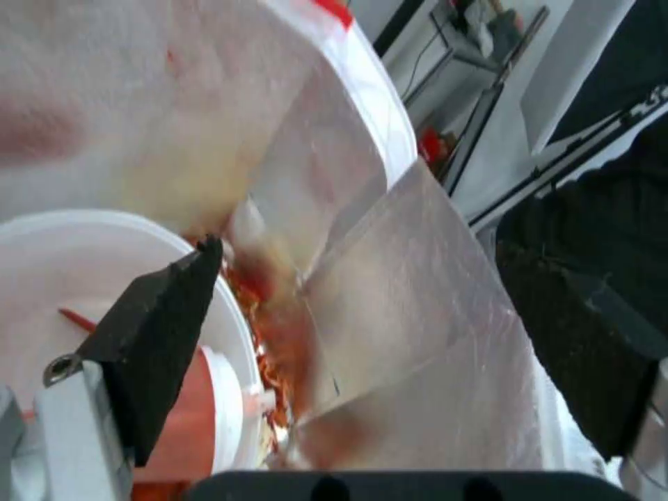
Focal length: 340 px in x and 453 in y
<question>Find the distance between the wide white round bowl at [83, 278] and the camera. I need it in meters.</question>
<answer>The wide white round bowl at [83, 278] sits about 0.297 meters away.</answer>
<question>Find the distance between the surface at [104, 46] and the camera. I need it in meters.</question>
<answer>The surface at [104, 46] sits about 0.225 meters away.</answer>
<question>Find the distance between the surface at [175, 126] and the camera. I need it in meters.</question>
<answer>The surface at [175, 126] sits about 0.296 meters away.</answer>
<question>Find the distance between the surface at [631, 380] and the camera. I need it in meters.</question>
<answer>The surface at [631, 380] sits about 0.076 meters away.</answer>
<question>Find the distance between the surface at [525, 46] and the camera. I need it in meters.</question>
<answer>The surface at [525, 46] sits about 1.970 meters away.</answer>
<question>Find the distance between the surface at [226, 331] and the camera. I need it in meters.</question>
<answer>The surface at [226, 331] sits about 0.322 meters away.</answer>
